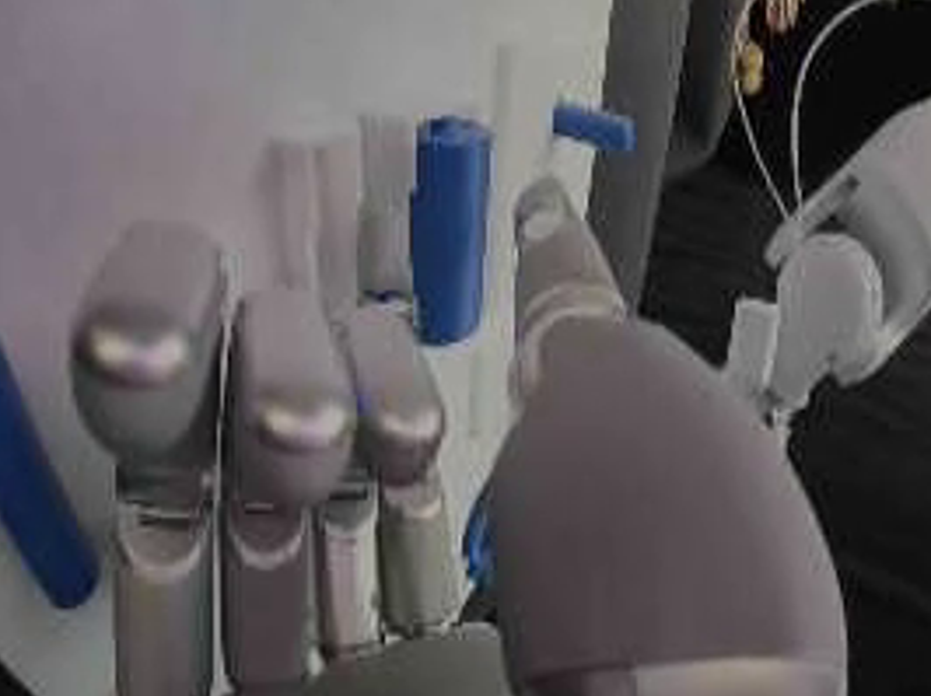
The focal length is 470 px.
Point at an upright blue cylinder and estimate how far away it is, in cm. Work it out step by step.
Location: (453, 229)
Edges: (412, 228), (485, 233)
Apparent span = sqrt((485 - 412)^2 + (233 - 228)^2) = 73 px
Actual span: about 2.3 cm
Distance = focal length * actual span / apparent span = 470 * 2.3 / 73 = 14.8 cm
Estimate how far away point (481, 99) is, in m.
0.176
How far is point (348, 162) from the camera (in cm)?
13.2
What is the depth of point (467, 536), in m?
0.316
